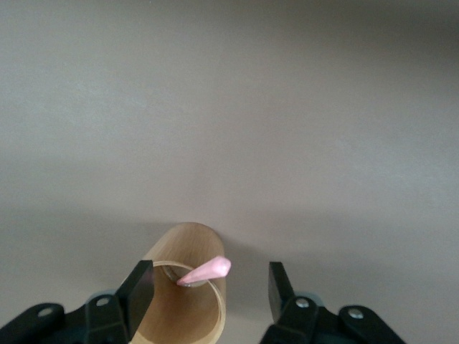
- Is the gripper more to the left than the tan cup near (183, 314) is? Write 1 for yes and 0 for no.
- 0
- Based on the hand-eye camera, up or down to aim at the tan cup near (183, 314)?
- down
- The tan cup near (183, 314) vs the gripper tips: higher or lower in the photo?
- lower
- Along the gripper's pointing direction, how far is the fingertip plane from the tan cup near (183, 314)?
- 84 mm
